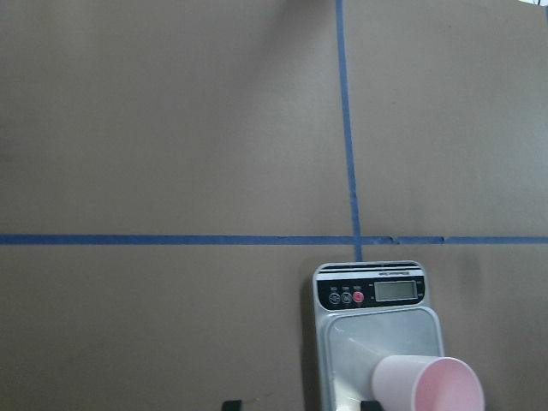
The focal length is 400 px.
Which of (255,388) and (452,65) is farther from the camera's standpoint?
(452,65)

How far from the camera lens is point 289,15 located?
515 millimetres

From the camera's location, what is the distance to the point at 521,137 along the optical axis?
602 millimetres

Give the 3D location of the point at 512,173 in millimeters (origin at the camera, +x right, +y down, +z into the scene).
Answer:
(349, -51, 583)

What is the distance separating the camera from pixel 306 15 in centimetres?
52.2

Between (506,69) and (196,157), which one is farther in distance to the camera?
(506,69)

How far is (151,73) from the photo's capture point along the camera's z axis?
446 mm

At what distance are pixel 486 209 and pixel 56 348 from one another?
548 mm

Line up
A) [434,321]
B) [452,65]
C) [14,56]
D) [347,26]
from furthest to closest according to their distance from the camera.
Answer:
[452,65] → [347,26] → [434,321] → [14,56]

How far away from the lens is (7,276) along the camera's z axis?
1.211ft

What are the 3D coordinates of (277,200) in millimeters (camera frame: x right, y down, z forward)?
(4, -8, 464)

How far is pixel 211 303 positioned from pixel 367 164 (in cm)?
25.9

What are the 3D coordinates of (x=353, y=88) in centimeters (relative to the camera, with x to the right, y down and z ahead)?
(10.4, -15.7, 52.5)

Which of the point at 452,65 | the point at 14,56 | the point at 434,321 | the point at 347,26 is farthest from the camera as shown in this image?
the point at 452,65

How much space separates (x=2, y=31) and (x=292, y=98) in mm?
317

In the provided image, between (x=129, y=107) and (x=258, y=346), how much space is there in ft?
0.960

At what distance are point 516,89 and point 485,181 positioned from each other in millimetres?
174

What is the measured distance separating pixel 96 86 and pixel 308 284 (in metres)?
0.318

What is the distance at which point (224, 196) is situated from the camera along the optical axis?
446 mm

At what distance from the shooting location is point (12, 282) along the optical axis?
370 mm

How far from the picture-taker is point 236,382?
1.356 ft

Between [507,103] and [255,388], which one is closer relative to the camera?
[255,388]

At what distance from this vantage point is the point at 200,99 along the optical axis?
458 millimetres
